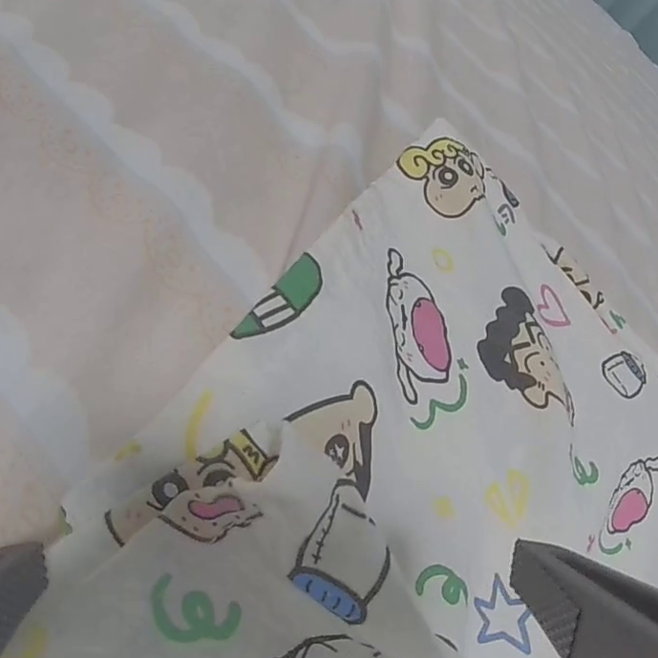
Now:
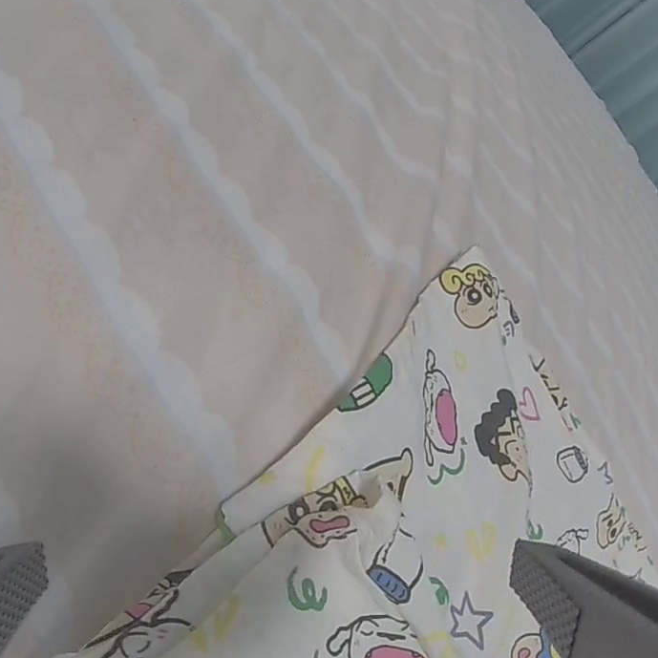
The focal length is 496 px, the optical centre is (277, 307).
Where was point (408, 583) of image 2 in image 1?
[361, 593]
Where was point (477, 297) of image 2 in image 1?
[452, 178]
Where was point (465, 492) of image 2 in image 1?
[474, 432]
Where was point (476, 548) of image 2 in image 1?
[502, 510]
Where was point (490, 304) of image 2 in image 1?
[472, 184]
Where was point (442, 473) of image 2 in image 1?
[434, 411]
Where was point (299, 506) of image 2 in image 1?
[170, 482]
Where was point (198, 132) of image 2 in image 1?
[42, 44]
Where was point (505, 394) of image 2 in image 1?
[514, 295]
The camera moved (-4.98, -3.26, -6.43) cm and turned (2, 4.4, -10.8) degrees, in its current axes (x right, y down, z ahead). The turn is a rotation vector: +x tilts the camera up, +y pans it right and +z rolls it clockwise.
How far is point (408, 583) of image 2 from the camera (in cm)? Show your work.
Match in image 1: (361, 593)
Lens distortion: too large to triangulate
Estimated depth ≈ 17.1 cm
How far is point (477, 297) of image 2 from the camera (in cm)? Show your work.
Match in image 1: (452, 178)
Lens distortion: too large to triangulate
Estimated depth ≈ 29.9 cm
